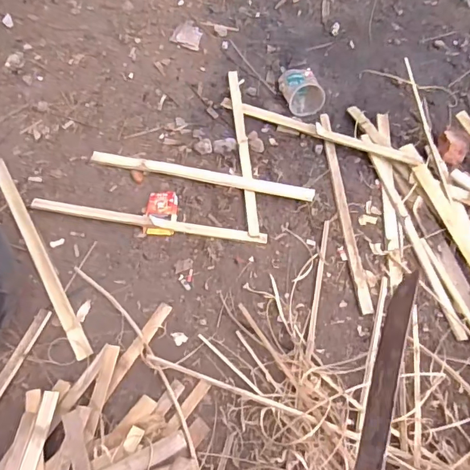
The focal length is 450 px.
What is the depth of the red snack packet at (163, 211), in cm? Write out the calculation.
Endpoints: (161, 192), (161, 236)
Physical size ≈ 9.4 cm
Apparent size = 236 − 192 = 44 px
Distance = focal length × physical size / apparent size = 450 × 9.4 / 44 = 96.1 cm
